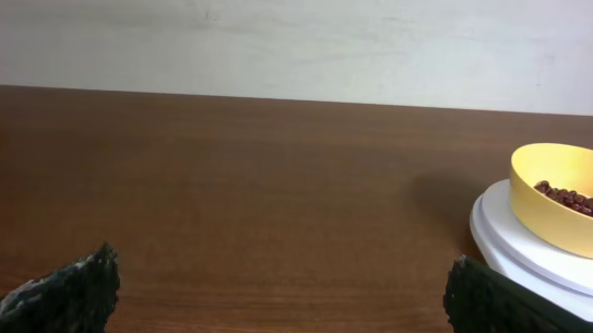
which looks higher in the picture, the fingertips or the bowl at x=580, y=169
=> the bowl at x=580, y=169
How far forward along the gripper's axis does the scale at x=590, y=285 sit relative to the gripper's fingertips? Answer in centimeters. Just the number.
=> 12.2
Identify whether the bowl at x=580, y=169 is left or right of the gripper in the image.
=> right
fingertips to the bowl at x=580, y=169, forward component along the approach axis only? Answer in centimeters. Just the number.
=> 22.5
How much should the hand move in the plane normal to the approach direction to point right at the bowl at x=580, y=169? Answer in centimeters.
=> right 28.2; down 9.6
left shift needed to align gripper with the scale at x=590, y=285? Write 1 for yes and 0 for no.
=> 0
